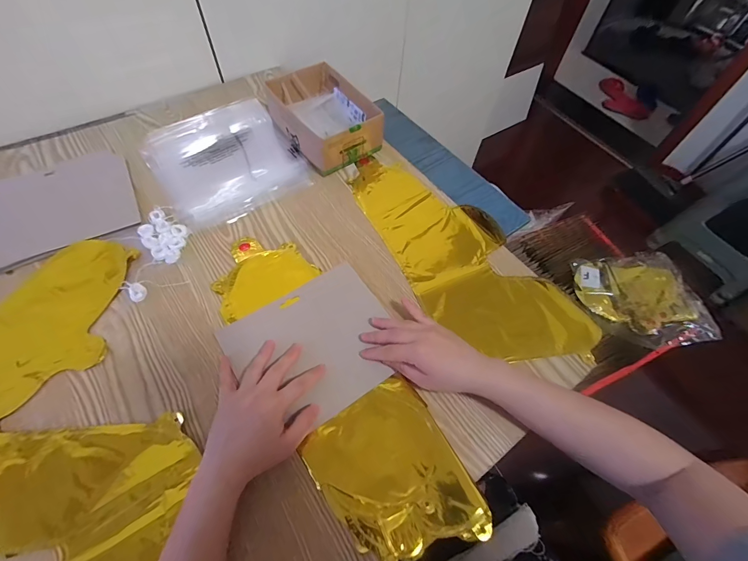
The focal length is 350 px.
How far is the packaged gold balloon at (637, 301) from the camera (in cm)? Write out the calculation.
Edges: (570, 264), (722, 338)
Physical size ~ 35.1 cm
Apparent size = sqrt((722 - 570)**2 + (338 - 264)**2) = 169 px
Depth = focal length * physical size / apparent size = 350 * 35.1 / 169 = 72.7 cm
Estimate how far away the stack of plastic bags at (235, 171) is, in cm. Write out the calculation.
Edges: (161, 188), (281, 135)
Physical size ~ 22.0 cm
Apparent size = sqrt((281 - 161)**2 + (188 - 135)**2) = 131 px
Depth = focal length * physical size / apparent size = 350 * 22.0 / 131 = 58.8 cm
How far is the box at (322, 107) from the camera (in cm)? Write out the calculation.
Edges: (280, 76), (365, 156)
Physical size ~ 19.9 cm
Apparent size = sqrt((365 - 280)**2 + (156 - 76)**2) = 117 px
Depth = focal length * physical size / apparent size = 350 * 19.9 / 117 = 59.5 cm
